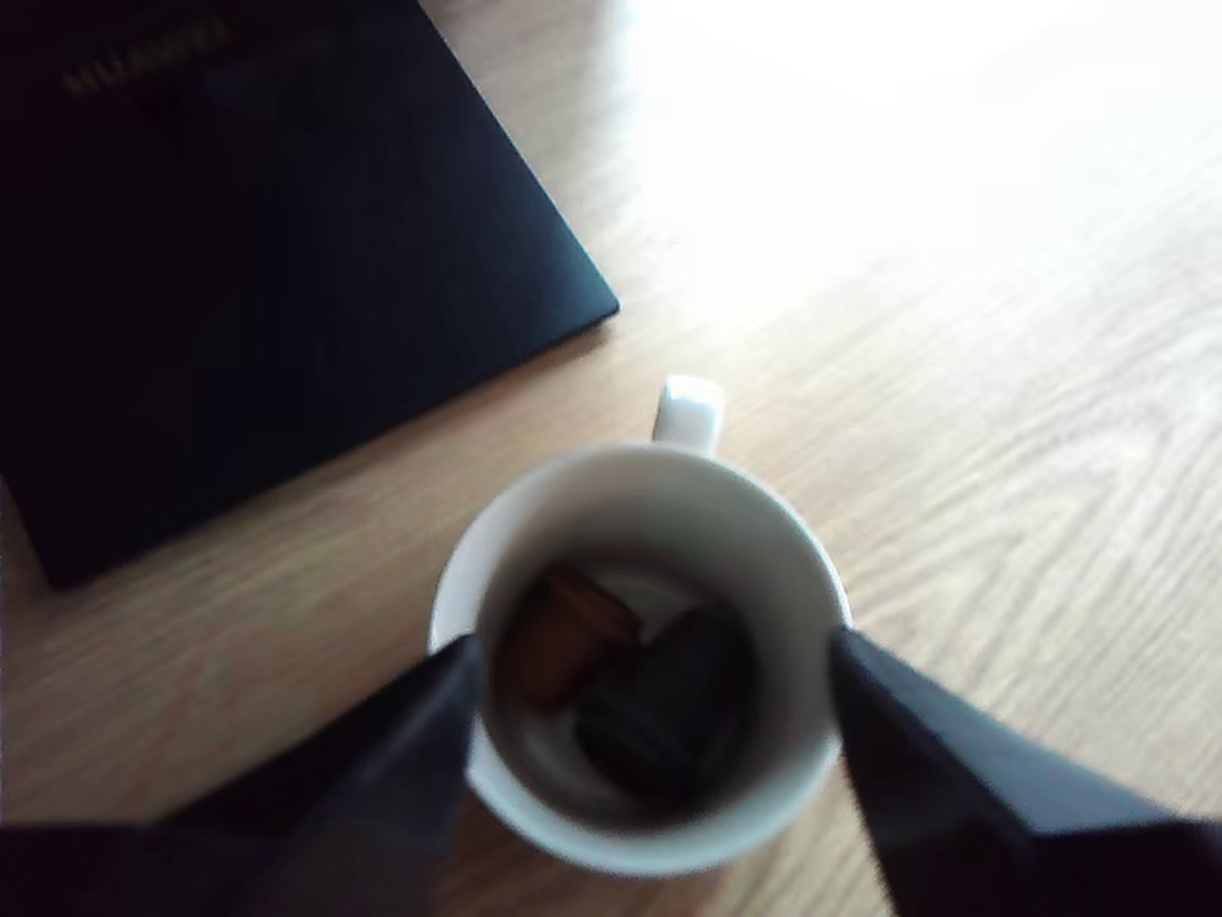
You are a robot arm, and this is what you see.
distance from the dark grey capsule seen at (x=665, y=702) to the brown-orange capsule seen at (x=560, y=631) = 3cm
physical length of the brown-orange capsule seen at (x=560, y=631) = 4cm
